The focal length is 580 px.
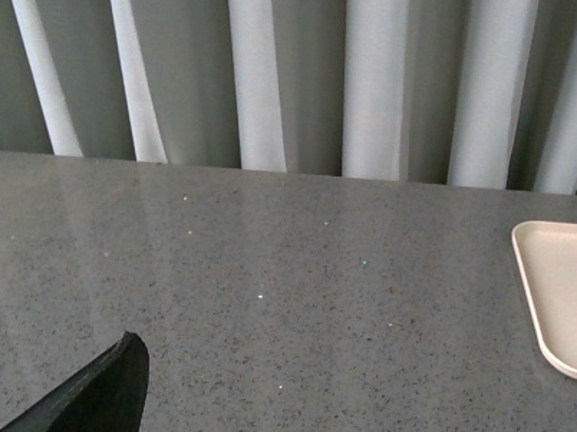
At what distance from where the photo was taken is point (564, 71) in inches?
23.46

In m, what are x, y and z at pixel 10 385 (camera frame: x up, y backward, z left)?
(-0.121, -0.415, 0.198)

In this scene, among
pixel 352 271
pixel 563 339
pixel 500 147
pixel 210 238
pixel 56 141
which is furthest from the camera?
pixel 56 141

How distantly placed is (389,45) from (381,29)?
0.061ft

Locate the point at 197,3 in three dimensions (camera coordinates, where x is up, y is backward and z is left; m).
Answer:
(0.237, -0.654, 0.101)

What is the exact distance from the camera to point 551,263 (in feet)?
1.754

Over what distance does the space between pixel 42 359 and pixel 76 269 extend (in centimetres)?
11.9

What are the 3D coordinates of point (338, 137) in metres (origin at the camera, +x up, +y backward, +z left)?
(0.097, -0.714, -0.062)

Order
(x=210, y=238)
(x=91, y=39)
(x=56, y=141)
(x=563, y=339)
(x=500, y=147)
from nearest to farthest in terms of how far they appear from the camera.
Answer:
(x=563, y=339) < (x=210, y=238) < (x=500, y=147) < (x=91, y=39) < (x=56, y=141)

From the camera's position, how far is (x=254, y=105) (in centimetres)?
67.5

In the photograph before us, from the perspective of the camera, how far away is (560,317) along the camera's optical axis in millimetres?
465

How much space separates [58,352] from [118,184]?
284mm

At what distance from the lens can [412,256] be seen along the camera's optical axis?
549 mm

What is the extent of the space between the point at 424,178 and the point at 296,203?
6.98 inches

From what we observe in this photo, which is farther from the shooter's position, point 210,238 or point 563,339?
point 210,238

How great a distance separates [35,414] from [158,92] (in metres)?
0.634

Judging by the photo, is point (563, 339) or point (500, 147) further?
point (500, 147)

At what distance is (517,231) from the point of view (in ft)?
1.865

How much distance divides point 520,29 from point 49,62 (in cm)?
52.1

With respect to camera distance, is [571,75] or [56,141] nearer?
[571,75]

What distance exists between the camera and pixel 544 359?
0.422 m

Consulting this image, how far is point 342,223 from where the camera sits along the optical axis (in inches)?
23.86

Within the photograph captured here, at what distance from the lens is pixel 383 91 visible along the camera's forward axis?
2.073 ft
